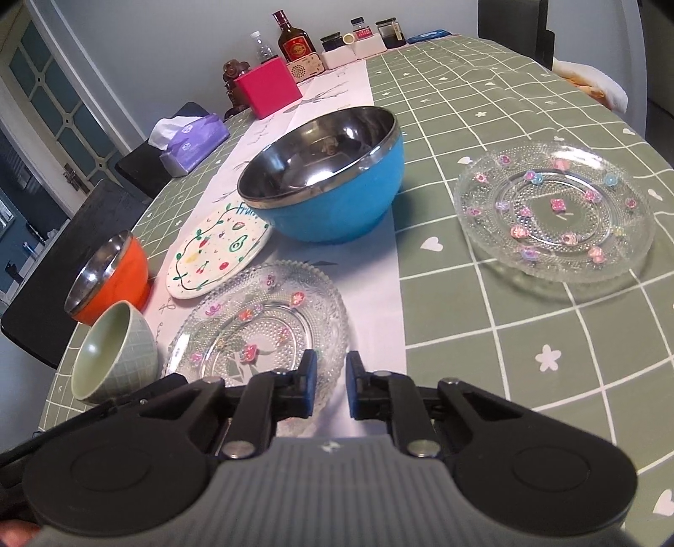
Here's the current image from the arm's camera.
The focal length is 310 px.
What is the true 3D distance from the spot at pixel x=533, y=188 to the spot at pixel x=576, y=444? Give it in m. around 0.21 m
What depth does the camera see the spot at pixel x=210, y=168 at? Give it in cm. around 55 cm
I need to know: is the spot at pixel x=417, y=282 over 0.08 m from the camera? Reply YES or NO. YES
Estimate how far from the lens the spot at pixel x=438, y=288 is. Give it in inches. around 7 in
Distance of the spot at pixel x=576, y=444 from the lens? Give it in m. around 0.05 m
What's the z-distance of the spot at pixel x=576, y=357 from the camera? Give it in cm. around 12 cm
